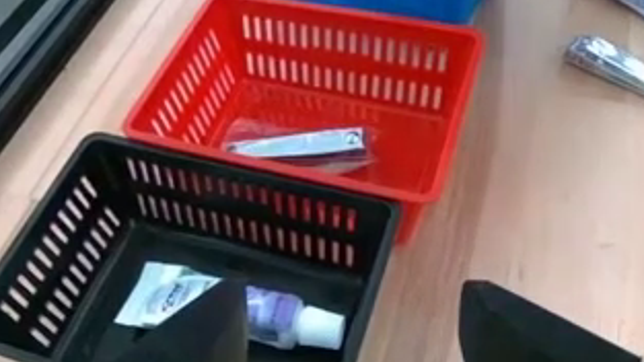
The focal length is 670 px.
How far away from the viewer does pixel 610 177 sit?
348 mm

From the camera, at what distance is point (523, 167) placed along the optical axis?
355 mm

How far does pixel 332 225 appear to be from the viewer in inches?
11.65

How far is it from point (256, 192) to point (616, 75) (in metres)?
0.224

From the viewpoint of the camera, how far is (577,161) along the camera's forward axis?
1.167 feet

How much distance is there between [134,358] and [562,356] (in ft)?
0.161

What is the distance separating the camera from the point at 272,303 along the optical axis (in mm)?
285

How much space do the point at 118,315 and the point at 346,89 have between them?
176 mm

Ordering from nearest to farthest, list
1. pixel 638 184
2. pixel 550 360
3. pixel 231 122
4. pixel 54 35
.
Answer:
1. pixel 550 360
2. pixel 638 184
3. pixel 231 122
4. pixel 54 35

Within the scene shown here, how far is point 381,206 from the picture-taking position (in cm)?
27.9

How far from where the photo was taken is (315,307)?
0.946 ft

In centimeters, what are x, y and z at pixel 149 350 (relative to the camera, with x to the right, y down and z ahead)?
(-2.1, 2.0, 7.9)

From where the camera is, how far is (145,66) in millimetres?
422

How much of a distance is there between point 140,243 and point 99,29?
7.28 inches

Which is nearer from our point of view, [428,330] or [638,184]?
[428,330]

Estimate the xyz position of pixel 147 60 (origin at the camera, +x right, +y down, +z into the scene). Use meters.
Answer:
(-0.113, -0.077, 0.426)

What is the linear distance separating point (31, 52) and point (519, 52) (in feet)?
0.989

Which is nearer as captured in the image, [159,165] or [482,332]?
[482,332]

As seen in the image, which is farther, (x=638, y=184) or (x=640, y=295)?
(x=638, y=184)

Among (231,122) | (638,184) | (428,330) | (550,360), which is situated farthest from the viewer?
(231,122)

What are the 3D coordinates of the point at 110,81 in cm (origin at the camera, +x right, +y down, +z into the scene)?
(-13.4, -6.3, 41.6)

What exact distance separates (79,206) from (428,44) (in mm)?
192

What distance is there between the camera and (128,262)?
1.074ft
